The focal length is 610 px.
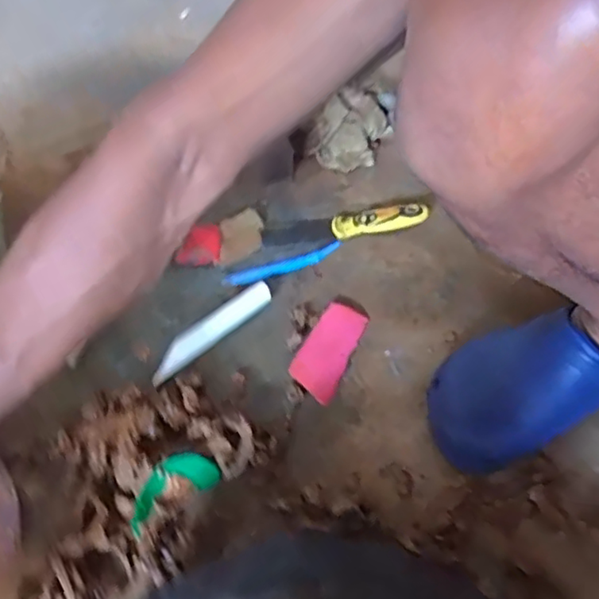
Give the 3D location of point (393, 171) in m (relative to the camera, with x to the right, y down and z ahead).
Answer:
(0.117, -0.160, 0.758)

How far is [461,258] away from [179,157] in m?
0.397

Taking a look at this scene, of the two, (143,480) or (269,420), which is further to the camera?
(269,420)

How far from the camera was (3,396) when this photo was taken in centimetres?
36.2

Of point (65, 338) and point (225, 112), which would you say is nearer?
point (225, 112)

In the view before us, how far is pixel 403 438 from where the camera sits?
1.791 ft

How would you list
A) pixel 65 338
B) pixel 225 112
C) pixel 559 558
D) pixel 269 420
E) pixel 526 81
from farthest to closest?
pixel 269 420 > pixel 559 558 > pixel 65 338 > pixel 225 112 > pixel 526 81

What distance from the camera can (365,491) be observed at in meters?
0.504

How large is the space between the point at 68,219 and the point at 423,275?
0.401 m

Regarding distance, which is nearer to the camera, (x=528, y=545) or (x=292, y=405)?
(x=528, y=545)

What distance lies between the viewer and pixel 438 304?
632mm

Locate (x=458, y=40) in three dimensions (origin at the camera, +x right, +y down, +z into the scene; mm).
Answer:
(56, -91, 215)

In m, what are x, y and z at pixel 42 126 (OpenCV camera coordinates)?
(-0.347, -0.234, 0.823)

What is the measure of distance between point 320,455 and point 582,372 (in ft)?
0.762

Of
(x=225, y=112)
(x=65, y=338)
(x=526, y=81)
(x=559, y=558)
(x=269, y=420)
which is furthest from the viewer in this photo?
(x=269, y=420)

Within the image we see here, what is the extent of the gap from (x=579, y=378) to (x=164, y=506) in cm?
35.6

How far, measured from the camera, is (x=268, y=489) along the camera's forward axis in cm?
50.8

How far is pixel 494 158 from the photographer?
22.4 cm

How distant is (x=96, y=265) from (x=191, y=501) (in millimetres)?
232

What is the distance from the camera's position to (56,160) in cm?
81.0

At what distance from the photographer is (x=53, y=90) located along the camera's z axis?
34.14 inches

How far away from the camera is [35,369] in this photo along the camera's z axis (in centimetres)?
36.8

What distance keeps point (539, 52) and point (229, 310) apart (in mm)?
450
